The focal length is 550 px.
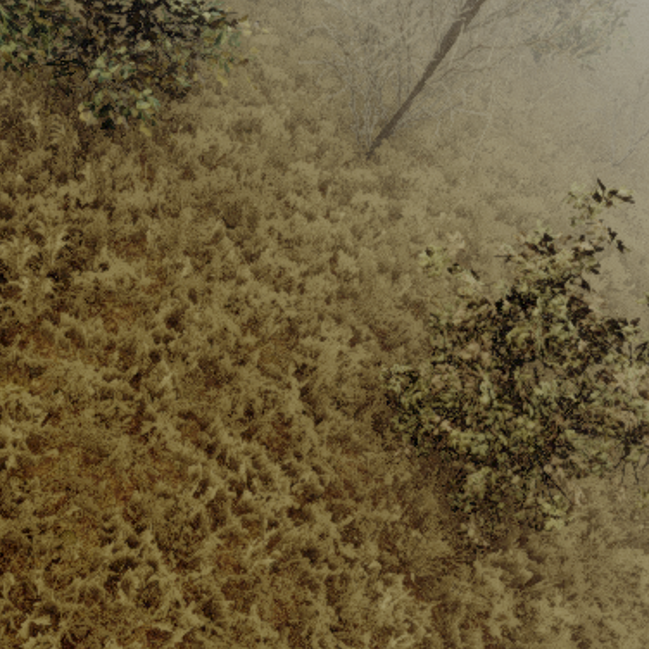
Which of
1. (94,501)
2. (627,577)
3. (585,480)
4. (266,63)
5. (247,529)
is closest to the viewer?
(94,501)

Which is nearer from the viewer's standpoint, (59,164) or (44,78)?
(59,164)

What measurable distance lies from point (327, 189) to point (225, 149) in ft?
6.22

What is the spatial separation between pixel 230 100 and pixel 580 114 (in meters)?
11.1

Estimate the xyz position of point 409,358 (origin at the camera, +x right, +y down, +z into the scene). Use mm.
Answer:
(1051, 384, 7268)

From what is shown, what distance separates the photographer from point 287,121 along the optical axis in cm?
938

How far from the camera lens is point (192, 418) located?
5.83 meters

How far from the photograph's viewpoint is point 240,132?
8.96m

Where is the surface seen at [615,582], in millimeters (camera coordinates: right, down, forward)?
(2904, 2556, 6293)

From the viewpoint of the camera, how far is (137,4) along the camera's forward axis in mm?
5644

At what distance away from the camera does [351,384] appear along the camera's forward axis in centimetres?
653

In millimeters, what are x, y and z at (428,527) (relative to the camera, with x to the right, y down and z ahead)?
(994, 1956, 5876)

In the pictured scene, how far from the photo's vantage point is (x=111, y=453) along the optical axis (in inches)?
201

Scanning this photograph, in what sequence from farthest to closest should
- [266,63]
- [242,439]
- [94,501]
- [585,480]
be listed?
1. [266,63]
2. [585,480]
3. [242,439]
4. [94,501]

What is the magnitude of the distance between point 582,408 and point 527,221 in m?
6.53

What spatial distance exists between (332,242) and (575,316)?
12.0 feet

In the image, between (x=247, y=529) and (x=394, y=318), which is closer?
(x=247, y=529)

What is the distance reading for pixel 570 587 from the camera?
610cm

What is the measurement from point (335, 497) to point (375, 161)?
6.22 metres

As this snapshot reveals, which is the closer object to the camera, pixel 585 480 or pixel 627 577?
pixel 627 577

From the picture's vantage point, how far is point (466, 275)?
15.2 ft

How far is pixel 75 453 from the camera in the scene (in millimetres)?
5123

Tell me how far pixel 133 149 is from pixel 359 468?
5.35 m
